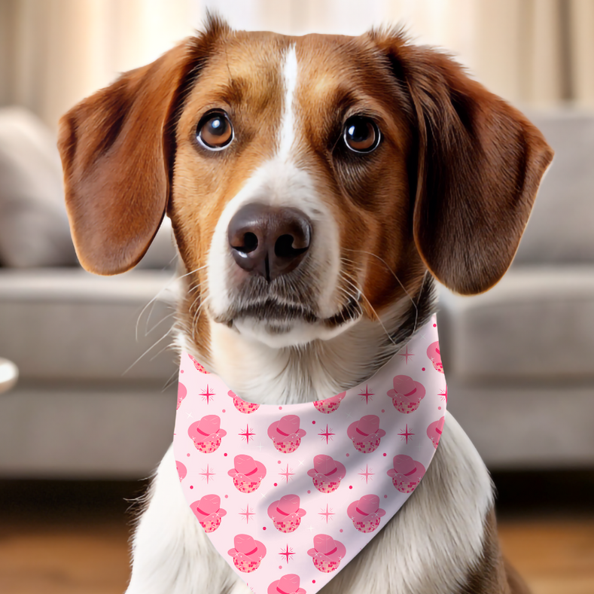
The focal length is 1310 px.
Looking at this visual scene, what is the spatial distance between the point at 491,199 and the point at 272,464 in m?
0.28

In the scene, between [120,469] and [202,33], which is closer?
[202,33]

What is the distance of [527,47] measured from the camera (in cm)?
499

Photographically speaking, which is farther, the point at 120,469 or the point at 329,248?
the point at 120,469

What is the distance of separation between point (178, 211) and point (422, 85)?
23 cm

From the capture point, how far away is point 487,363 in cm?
291

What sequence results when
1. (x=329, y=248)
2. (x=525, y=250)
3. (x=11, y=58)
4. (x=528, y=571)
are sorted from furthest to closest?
1. (x=11, y=58)
2. (x=525, y=250)
3. (x=528, y=571)
4. (x=329, y=248)

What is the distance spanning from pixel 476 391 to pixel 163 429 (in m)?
0.71

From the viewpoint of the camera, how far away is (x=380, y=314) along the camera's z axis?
1.08 meters

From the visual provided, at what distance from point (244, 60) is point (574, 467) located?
9.38ft

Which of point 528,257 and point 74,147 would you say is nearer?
point 74,147

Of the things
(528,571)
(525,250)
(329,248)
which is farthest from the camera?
(525,250)

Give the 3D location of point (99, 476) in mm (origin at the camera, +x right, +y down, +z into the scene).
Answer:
(-455, 413, 3027)

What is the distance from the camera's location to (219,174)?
1.06 m

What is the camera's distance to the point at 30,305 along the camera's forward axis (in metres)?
2.89

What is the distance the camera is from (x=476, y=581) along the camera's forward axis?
1.01 m

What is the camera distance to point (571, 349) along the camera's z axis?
9.63 ft

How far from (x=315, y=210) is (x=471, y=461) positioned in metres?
0.27

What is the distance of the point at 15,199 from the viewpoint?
3.29m

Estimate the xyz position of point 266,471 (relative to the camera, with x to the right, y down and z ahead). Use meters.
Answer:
(-0.03, 0.14, 1.06)

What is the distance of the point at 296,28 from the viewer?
4981 millimetres

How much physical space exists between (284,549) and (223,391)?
0.51 feet

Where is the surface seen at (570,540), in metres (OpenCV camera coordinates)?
(0.62, 0.55, 2.97)
